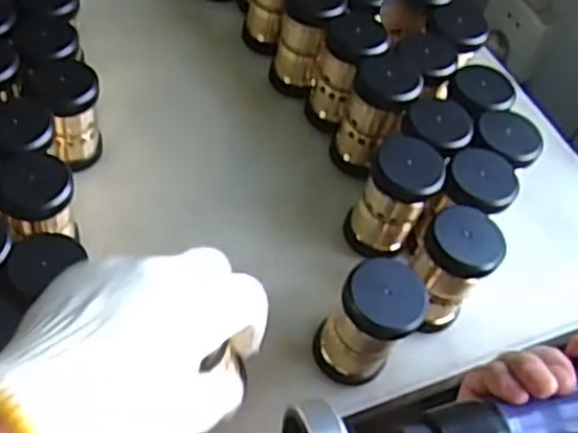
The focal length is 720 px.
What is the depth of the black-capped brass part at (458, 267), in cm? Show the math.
Opposite edges: (500, 230), (420, 329)
Real span ≈ 8.0 cm
Apparent span = sqrt((500 - 420)^2 + (329 - 230)^2) = 127 px
Distance from the camera = focal length * real span / apparent span = 720 * 8.0 / 127 = 45.4 cm
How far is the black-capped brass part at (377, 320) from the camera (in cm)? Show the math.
Opposite edges: (411, 268), (322, 371)
Real span ≈ 8.1 cm
Apparent span = sqrt((411 - 322)^2 + (371 - 268)^2) = 136 px
Distance from the camera = focal length * real span / apparent span = 720 * 8.1 / 136 = 42.9 cm
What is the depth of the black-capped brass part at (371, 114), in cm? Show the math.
Opposite edges: (407, 59), (336, 165)
Real span ≈ 9.4 cm
Apparent span = sqrt((407 - 336)^2 + (165 - 59)^2) = 128 px
Distance from the camera = focal length * real span / apparent span = 720 * 9.4 / 128 = 52.9 cm
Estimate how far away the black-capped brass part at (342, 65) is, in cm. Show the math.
Opposite edges: (376, 20), (308, 120)
Real span ≈ 9.3 cm
Apparent span = sqrt((376 - 308)^2 + (120 - 20)^2) = 121 px
Distance from the camera = focal length * real span / apparent span = 720 * 9.3 / 121 = 55.3 cm
